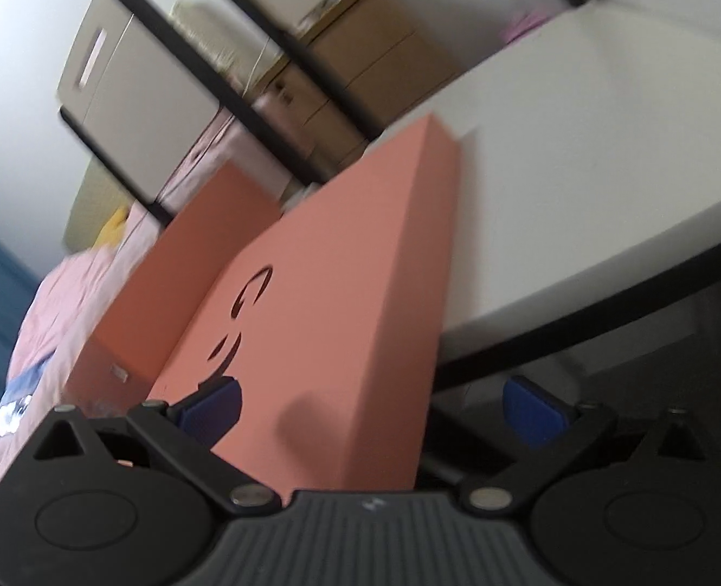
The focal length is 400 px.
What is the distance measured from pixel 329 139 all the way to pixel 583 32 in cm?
81.1

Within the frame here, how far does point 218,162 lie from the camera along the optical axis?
0.910m

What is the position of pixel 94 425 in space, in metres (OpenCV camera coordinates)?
(-0.063, 0.032, 0.077)

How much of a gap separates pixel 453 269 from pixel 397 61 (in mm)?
840

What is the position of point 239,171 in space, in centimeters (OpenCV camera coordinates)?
(-17.6, -17.6, 55.1)

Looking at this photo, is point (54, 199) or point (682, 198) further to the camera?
point (54, 199)

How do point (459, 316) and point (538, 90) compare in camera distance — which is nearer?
point (459, 316)

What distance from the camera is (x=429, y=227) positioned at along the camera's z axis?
18.8 cm

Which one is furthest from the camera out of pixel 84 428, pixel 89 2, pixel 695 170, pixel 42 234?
pixel 42 234

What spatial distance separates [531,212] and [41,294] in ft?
5.802

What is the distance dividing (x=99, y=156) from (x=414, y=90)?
72.7 centimetres

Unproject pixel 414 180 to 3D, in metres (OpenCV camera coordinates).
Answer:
(0.027, -0.056, 0.195)

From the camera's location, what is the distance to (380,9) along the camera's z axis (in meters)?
0.749

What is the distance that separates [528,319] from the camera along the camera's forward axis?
6.18 inches

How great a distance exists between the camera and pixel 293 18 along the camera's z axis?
0.407m

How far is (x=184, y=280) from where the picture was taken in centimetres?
41.1

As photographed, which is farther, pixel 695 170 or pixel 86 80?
pixel 86 80

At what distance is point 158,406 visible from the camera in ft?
0.288

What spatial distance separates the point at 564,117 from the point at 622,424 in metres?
0.203

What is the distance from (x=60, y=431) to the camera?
0.227 ft

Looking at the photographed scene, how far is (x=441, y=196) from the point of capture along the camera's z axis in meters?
0.210

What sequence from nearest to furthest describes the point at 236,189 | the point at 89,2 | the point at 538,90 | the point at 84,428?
the point at 84,428
the point at 538,90
the point at 236,189
the point at 89,2

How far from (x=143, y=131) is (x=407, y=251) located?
636mm
